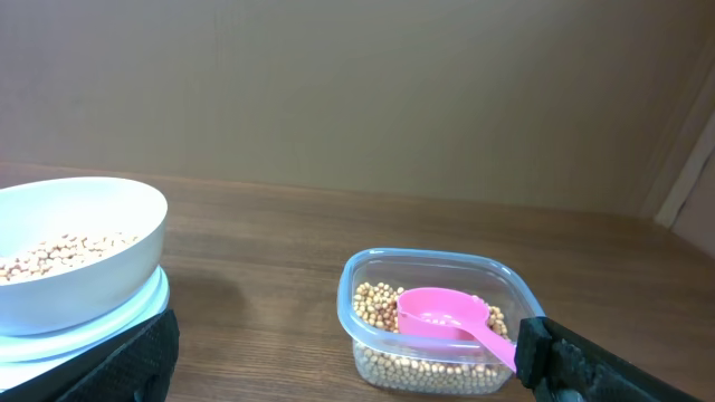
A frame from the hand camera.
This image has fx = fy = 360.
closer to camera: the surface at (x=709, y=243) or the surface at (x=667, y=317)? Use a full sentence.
In this photo, of the surface at (x=709, y=243) and the surface at (x=667, y=317), the one closer to the camera is the surface at (x=667, y=317).
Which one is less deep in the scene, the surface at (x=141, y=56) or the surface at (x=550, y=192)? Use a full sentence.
The surface at (x=141, y=56) and the surface at (x=550, y=192) differ in depth, and the closer of them is the surface at (x=141, y=56).
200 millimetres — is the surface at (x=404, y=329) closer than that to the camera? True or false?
false
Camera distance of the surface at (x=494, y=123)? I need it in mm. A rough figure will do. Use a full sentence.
From where the picture was taken, the surface at (x=494, y=123) is about 584 millimetres away.
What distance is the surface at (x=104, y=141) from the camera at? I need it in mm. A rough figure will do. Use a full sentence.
Looking through the camera, the surface at (x=104, y=141) is about 608 millimetres away.
